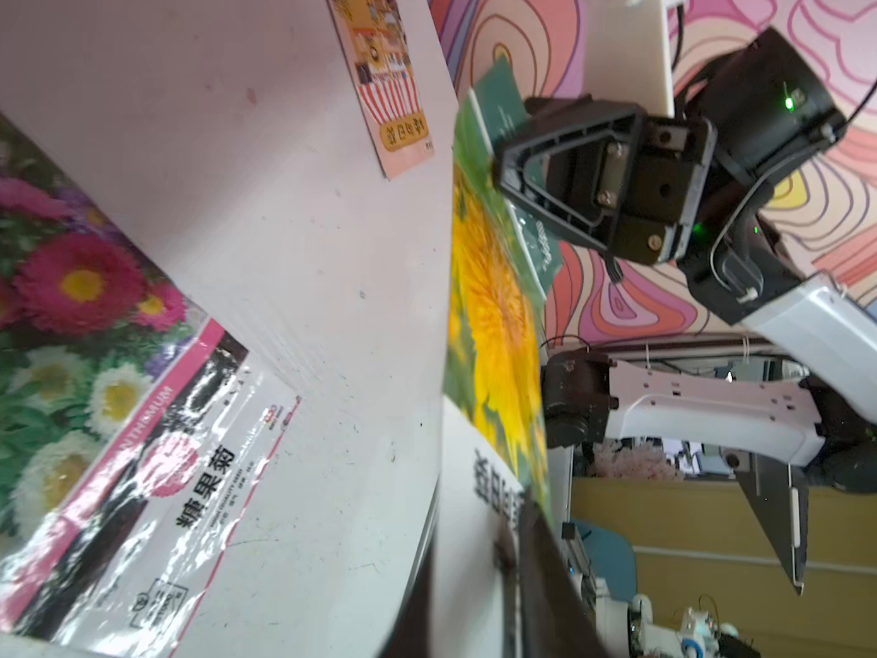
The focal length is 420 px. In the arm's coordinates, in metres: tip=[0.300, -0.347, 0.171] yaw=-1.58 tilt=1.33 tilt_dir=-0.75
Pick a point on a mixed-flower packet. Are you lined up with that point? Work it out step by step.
Mixed-flower packet: at (84, 422)
Going straight down, the gripper lands at: (66, 495)
Gap right in the picture ≈ -0.001 m
Gap up in the picture ≈ 0.023 m
Picture right, in the arm's axes = (cos(yaw), sin(yaw)) = (cos(-1.58), sin(-1.58)) = (-0.009, -1.000)
Picture up, in the arm's axes = (-sin(yaw), cos(yaw)) = (1.000, -0.009)
Move = gap right * picture right + gap up * picture up = -0.001 * (-0.009, -1.000) + 0.023 * (1.000, -0.009) = (0.023, 0.001) m
Goal = tip + move = (0.300, -0.347) + (0.023, 0.001) = (0.323, -0.346) m
Distance to move = sqrt(0.023^2 + 0.001^2) = 0.023 m
Lined up (within 0.02 m)? 0.023 >= 0.02, so no
